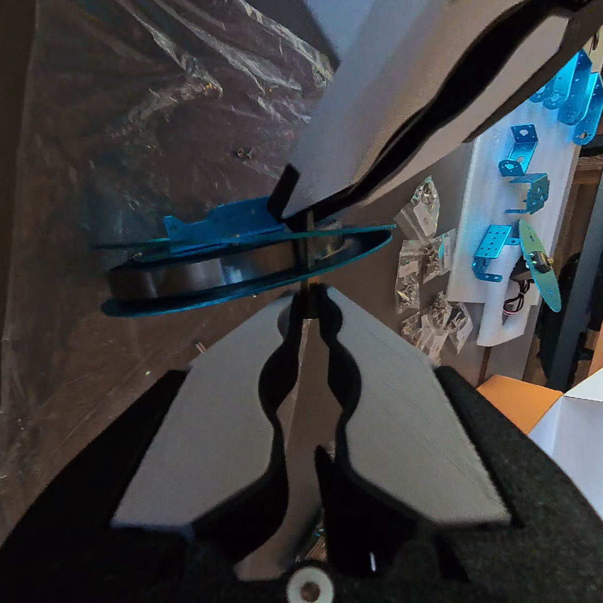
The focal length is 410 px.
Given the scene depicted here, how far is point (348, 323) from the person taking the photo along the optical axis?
0.362ft

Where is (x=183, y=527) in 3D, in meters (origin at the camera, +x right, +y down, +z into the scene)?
(-0.018, 0.035, 0.061)

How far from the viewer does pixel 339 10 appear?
0.362 feet

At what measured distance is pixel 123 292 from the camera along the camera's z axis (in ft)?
0.417

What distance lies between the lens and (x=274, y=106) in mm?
241

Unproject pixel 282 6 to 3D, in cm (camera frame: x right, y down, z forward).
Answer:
(-0.9, -15.8, 23.5)

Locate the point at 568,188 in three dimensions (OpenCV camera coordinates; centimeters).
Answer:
(38.9, -16.1, 59.2)

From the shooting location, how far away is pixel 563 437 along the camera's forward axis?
0.526 metres

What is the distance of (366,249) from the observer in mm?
139

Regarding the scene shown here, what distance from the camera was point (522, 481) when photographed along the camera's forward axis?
2.59 inches

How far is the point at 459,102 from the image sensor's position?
0.125m

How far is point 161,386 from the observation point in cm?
9.0
